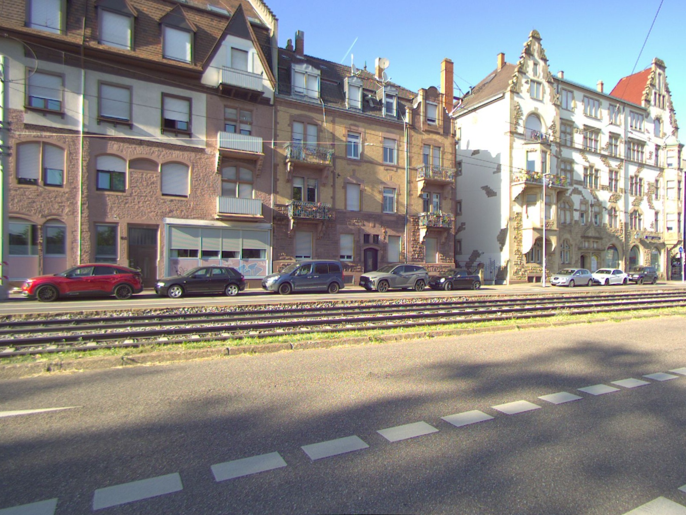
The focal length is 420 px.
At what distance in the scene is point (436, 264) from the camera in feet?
106

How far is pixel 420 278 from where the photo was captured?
26038mm

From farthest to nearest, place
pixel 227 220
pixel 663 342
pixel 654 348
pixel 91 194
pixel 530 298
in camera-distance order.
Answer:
pixel 227 220 → pixel 91 194 → pixel 530 298 → pixel 663 342 → pixel 654 348

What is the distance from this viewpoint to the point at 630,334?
322 inches

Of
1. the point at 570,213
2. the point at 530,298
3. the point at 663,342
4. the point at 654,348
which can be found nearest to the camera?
the point at 654,348

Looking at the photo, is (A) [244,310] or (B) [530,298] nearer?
(A) [244,310]

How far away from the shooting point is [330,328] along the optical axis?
9633mm

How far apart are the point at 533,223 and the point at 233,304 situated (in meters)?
29.5

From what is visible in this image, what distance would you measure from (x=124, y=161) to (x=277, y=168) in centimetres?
825

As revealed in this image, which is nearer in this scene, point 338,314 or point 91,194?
point 338,314

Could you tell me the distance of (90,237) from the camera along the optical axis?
2255cm

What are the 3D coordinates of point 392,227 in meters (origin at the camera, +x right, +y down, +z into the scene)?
(3.68, -2.12, 30.75)

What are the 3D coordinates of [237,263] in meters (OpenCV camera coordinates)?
(-6.28, 0.33, 25.80)

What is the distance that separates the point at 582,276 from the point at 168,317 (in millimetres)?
32894

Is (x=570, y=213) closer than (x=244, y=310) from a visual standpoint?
No

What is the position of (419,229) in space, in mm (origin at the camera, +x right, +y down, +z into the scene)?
(5722, -2010, 31343)

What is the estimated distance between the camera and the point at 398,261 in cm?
2553

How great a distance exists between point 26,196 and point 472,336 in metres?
22.6

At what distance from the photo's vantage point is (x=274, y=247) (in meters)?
26.8

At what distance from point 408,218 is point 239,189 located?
1226 cm

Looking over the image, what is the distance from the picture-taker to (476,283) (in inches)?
1108

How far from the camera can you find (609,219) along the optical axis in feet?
141

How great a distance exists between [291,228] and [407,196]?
9352mm
